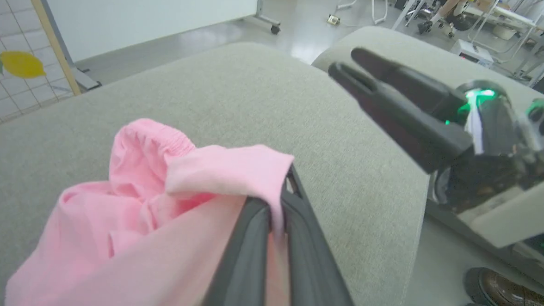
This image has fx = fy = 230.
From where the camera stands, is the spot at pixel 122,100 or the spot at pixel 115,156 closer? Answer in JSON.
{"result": "spot at pixel 115,156"}
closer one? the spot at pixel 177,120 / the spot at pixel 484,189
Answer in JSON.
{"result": "spot at pixel 484,189"}
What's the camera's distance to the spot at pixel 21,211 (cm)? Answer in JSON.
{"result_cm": 17.8}
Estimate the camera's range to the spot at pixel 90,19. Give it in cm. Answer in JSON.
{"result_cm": 75.7}
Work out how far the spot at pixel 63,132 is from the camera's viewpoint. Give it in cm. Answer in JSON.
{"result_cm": 24.1}
